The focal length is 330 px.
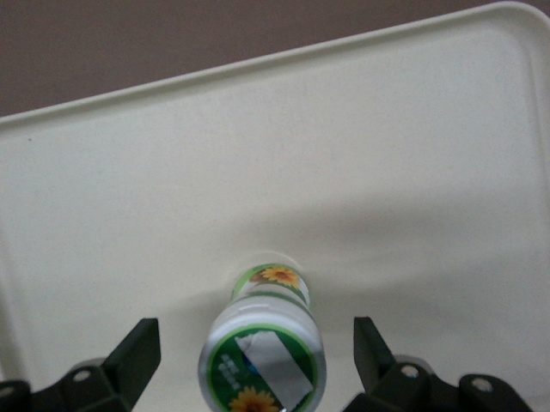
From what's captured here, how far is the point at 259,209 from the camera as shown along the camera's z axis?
0.214 m

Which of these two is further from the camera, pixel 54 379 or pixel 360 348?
pixel 54 379

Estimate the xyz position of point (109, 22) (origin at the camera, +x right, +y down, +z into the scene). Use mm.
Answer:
(-107, -116, 207)

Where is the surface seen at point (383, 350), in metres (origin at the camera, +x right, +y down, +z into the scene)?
(0.035, 0.048, 0.109)

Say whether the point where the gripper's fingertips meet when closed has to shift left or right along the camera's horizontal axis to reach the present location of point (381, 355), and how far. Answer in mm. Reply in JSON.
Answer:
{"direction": "right", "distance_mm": 43}

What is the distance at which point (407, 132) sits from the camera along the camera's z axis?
0.680ft

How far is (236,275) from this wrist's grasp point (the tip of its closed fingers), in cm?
6.6

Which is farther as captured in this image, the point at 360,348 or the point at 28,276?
the point at 28,276

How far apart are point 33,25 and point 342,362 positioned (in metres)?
0.297

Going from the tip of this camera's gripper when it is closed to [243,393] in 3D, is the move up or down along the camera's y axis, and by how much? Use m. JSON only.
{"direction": "down", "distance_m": 0.024}

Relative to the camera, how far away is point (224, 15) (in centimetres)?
20.5

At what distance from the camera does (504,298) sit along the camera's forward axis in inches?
8.46

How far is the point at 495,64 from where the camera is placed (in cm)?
20.2

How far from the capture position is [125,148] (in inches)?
8.36

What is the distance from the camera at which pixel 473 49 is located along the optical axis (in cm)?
20.1

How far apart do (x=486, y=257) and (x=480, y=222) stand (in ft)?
0.077

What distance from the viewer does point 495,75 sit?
202mm

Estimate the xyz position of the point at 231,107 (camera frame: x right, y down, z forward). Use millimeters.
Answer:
(-30, -62, 209)

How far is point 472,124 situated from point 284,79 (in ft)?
0.397

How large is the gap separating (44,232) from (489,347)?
1.004ft

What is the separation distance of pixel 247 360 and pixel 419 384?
6.9cm

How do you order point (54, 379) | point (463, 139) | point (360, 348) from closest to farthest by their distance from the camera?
point (360, 348) → point (463, 139) → point (54, 379)

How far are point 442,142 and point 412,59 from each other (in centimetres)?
5.4

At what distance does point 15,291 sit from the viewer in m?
0.222

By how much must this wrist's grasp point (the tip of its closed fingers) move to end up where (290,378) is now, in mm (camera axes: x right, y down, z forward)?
(14, 17, -21)

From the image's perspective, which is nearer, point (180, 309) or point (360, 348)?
point (360, 348)

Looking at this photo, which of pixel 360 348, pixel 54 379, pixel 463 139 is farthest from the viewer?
pixel 54 379
